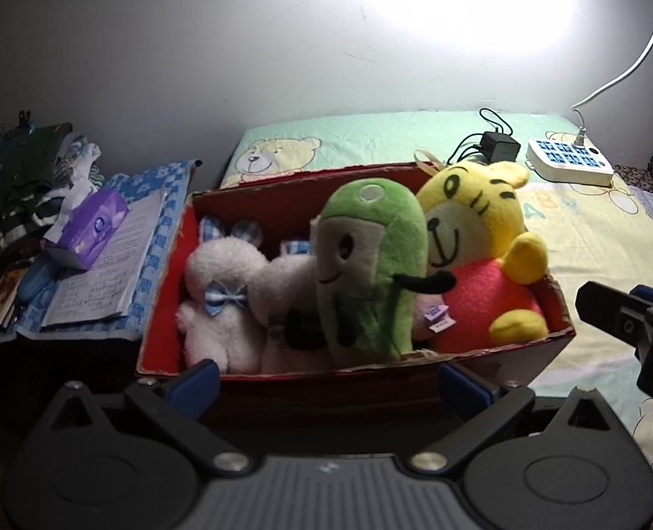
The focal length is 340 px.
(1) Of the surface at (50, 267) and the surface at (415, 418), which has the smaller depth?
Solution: surface at (415, 418)
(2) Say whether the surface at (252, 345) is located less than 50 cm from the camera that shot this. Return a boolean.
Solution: true
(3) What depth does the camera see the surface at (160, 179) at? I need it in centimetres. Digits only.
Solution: 62.5
